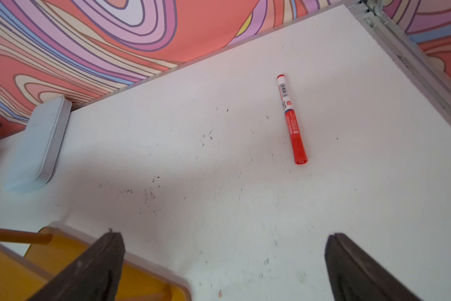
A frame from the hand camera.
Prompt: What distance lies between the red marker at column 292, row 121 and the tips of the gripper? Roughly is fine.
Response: I'd put it at 24cm.

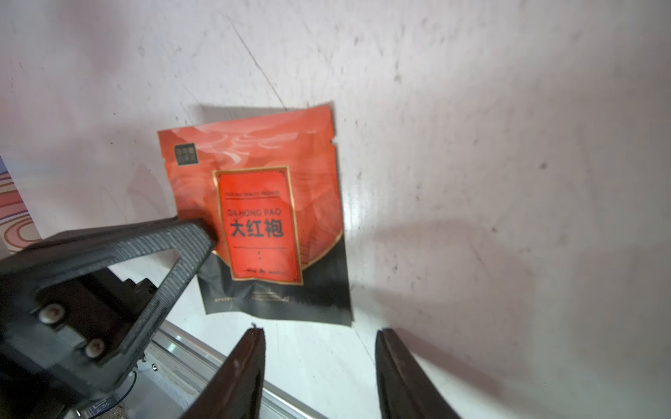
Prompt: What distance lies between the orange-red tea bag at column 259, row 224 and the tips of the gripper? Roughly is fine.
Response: I'd put it at 6cm.

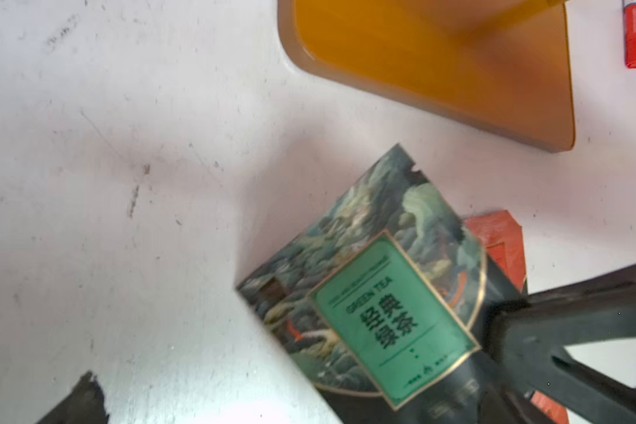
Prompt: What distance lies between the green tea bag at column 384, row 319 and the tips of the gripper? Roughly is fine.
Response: I'd put it at 6cm.

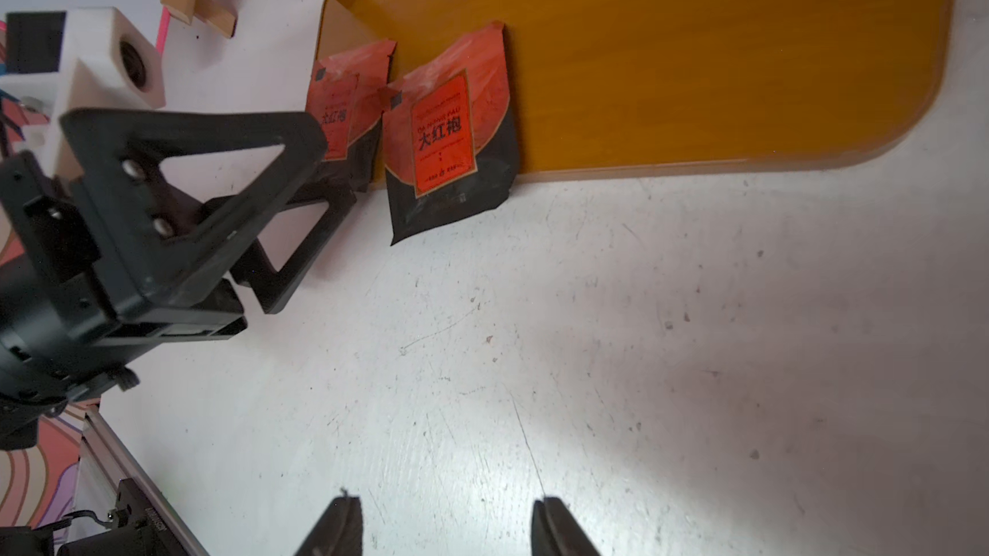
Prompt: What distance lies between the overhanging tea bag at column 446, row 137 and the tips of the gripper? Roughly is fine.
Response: I'd put it at 16cm.

